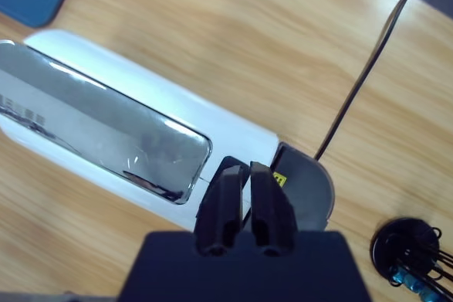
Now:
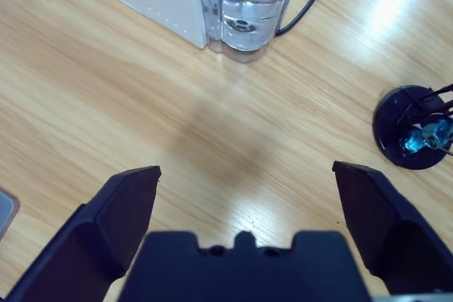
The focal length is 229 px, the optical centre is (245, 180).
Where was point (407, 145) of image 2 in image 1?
[394, 277]
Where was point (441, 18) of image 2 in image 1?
[439, 149]
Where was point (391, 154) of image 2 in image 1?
[384, 274]
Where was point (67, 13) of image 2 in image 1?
hidden
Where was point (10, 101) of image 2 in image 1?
[102, 252]
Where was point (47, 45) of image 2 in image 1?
[121, 211]
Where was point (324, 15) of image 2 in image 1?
[329, 164]
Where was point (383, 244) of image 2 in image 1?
on the gripper
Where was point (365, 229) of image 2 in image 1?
on the gripper
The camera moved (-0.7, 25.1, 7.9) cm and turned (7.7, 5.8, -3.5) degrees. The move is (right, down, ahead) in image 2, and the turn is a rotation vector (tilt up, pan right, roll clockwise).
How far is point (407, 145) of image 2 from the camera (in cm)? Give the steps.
Match in image 1: (394, 277)
Lens distortion: small
Corrected for the turn = (394, 277) rotated by (-7.7, -5.8, 3.5) degrees = (365, 317)
Disparity in y = 317 - 145 = 172 px
Pixels from centre = 317 - 180 = 137 px
Depth = (focal length · move down - pixels from centre · move ahead) / disparity = (229 · 25.1 - 137 · 7.9) / 172 = (5747.9 - 1082.3) / 172 = 4665.6 / 172 = 27.1 cm
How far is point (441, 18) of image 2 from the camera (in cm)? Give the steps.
Match in image 1: (439, 149)
Lens distortion: too large to triangulate
Depth ≈ 31.4 cm
